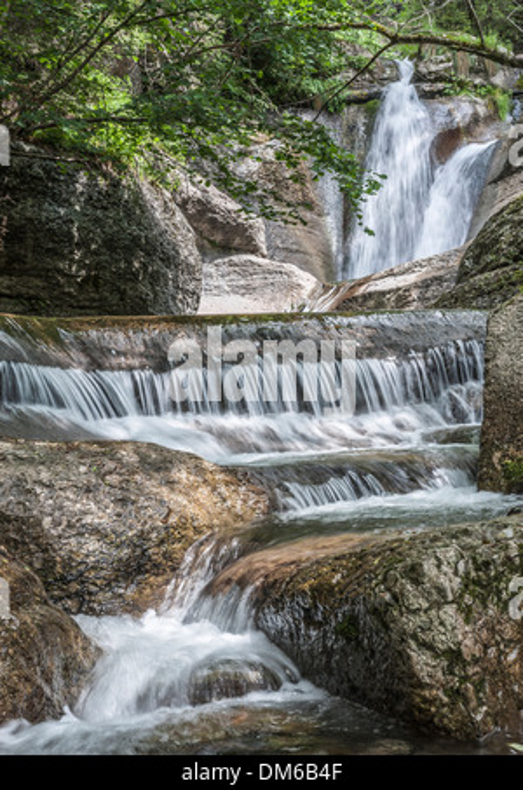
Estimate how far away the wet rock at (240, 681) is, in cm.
286.1
